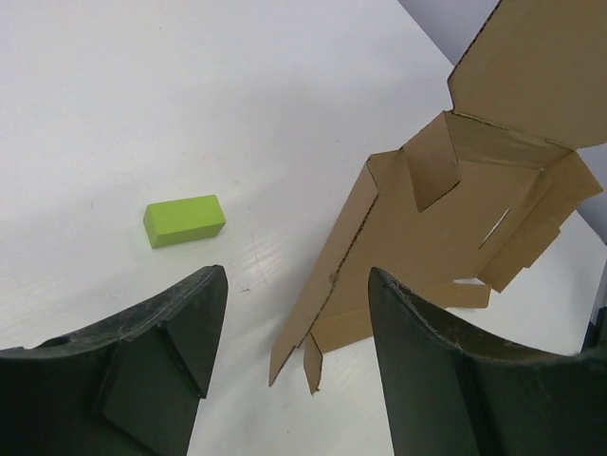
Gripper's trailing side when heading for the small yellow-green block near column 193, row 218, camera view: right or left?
right
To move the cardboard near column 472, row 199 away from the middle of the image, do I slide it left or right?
right
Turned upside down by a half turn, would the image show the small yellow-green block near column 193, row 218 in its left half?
no
